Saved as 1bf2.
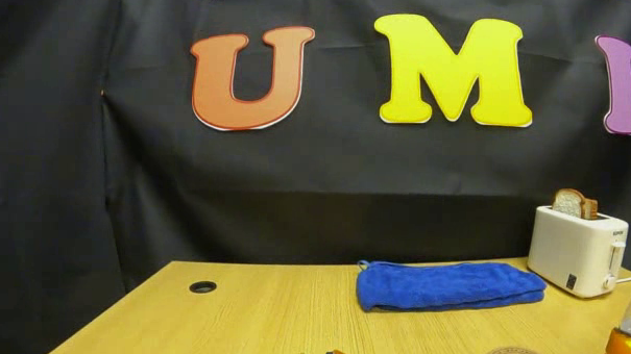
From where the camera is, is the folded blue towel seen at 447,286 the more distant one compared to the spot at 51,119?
no
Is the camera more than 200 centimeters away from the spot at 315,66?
no
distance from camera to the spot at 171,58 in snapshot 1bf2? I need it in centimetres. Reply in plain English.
74.6 centimeters, roughly.
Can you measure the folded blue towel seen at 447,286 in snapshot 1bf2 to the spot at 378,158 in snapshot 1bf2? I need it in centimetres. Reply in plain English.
The distance is about 31.6 centimeters.
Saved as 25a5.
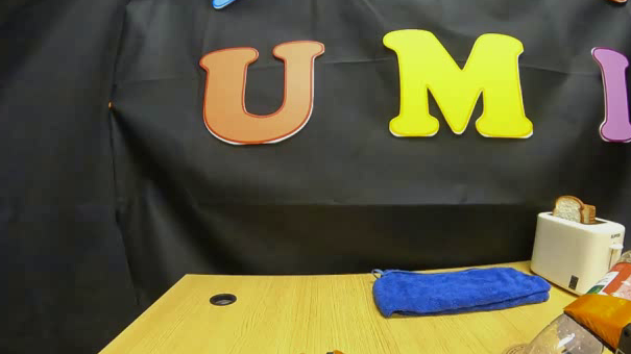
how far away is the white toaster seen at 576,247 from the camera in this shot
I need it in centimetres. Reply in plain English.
I'd say 48.2 centimeters.
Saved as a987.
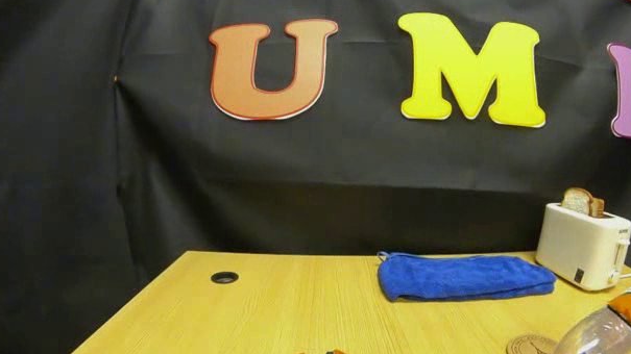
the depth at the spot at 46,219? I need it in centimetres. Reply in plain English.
It's about 54.9 centimeters away.
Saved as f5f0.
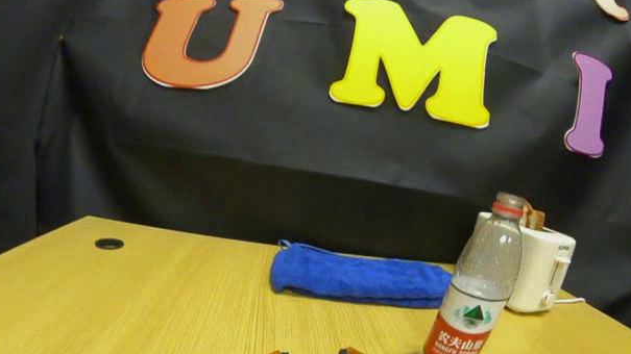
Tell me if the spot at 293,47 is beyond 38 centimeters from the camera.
yes
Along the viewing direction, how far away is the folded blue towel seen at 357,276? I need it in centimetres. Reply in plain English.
It's about 47.7 centimeters away.
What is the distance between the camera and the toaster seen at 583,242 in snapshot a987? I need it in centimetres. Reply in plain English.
47.0 centimeters or so.
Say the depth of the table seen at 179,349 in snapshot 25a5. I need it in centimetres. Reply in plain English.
Around 39.0 centimeters.
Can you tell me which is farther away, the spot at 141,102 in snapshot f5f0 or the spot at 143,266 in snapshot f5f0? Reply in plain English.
The spot at 141,102 in snapshot f5f0, I'd say.
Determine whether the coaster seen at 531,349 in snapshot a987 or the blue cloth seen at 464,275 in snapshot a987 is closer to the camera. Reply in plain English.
It looks like the coaster is nearer.
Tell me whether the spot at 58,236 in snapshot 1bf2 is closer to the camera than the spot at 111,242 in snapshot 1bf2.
yes
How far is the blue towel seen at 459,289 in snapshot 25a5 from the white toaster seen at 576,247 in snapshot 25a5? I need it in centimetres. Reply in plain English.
About 26.0 centimeters, straight-line.
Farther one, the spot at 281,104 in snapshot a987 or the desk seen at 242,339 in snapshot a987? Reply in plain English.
It would be the spot at 281,104 in snapshot a987.
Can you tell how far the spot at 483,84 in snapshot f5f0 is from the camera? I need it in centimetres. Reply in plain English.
Depth: 62.4 centimeters.
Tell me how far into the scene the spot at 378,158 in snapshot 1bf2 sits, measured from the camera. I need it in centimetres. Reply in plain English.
I'd estimate 66.8 centimeters.
